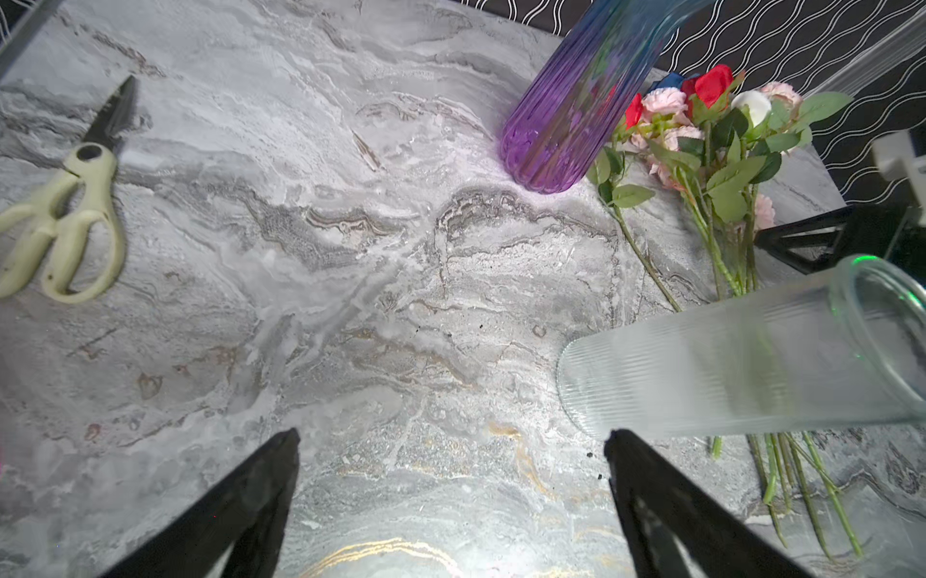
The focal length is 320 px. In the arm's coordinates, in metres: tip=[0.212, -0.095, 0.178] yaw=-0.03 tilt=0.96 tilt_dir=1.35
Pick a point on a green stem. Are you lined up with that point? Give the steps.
Green stem: at (647, 266)
Where the gripper would land if lowered vertically: (391, 452)
Offset right in the picture ~ 0.284 m
Offset up in the picture ~ 0.180 m
Picture right, in the arm's axes = (cos(yaw), sin(yaw)) = (cos(-0.03), sin(-0.03)) = (1.000, -0.030)
Picture up, in the arm's axes = (-sin(yaw), cos(yaw)) = (0.030, 1.000)
Move = offset right * picture right + offset up * picture up = 0.284 * (1.000, -0.030) + 0.180 * (0.030, 1.000) = (0.289, 0.171) m
Target = tip + move = (0.212, -0.095) + (0.289, 0.171) = (0.501, 0.076) m
Length of the move = sqrt(0.289**2 + 0.171**2) = 0.336 m
Lined up (within 0.02 m)? 0.336 >= 0.02, so no
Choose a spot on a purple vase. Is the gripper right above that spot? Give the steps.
Purple vase: at (564, 119)
Where the gripper would land if lowered vertically: (391, 452)
Offset right in the picture ~ 0.125 m
Offset up in the picture ~ 0.254 m
Picture right, in the arm's axes = (cos(yaw), sin(yaw)) = (cos(-0.03), sin(-0.03)) = (1.000, -0.030)
Picture up, in the arm's axes = (-sin(yaw), cos(yaw)) = (0.030, 1.000)
Move = offset right * picture right + offset up * picture up = 0.125 * (1.000, -0.030) + 0.254 * (0.030, 1.000) = (0.133, 0.250) m
Target = tip + move = (0.212, -0.095) + (0.133, 0.250) = (0.345, 0.155) m
Length of the move = sqrt(0.133**2 + 0.250**2) = 0.283 m
Lined up (within 0.02 m)? 0.283 >= 0.02, so no
